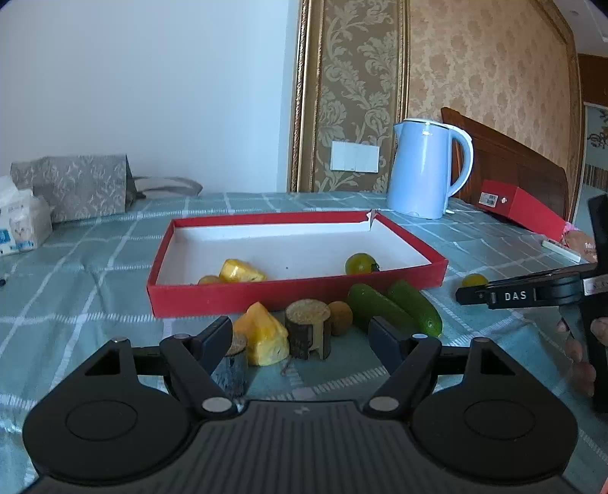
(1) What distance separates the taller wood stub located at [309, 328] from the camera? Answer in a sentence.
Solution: The distance from the camera to the taller wood stub located at [309, 328] is 187 mm.
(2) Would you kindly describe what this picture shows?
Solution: A black gripper faces a cloth-covered surface holding a shallow red and white box, small fruit-like items, green vegetable-like pieces and bark-sided stubs, with a light blue jug and a patterned bag behind.
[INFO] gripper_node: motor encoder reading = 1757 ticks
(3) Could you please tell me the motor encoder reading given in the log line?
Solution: 1757 ticks
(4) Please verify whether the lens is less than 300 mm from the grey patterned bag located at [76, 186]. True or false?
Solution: false
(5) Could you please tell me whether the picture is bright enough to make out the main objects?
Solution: Yes, the lighting is good enough to see the main objects clearly.
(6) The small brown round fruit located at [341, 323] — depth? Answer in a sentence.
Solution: The distance from the camera to the small brown round fruit located at [341, 323] is 219 mm.
